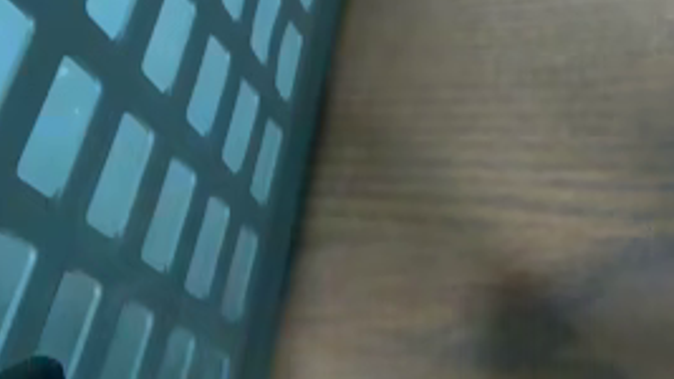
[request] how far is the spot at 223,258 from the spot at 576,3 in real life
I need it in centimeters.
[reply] 16.4 centimeters
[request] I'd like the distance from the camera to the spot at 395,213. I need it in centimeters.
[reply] 29.2 centimeters
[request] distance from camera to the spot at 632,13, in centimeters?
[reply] 28.7 centimeters
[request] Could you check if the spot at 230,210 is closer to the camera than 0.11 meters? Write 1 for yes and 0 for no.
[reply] 0
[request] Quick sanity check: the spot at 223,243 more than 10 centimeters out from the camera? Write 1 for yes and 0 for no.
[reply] 1
